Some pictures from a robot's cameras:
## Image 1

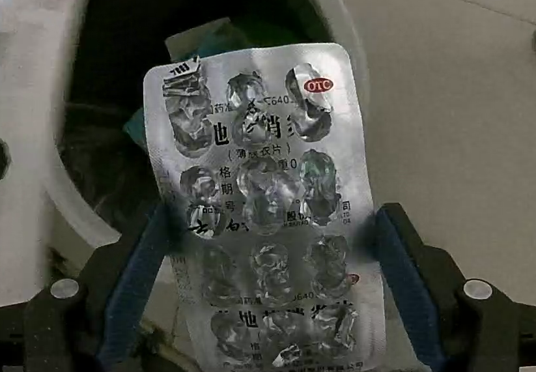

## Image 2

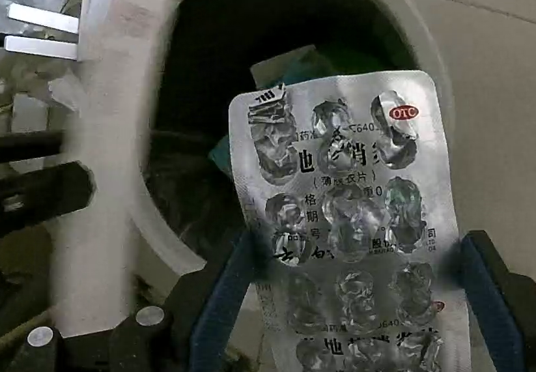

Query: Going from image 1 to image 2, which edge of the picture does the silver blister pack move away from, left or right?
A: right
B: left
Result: B: left
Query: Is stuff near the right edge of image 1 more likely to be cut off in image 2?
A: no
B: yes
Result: B: yes
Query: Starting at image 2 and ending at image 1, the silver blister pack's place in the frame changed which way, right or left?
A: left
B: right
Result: A: left
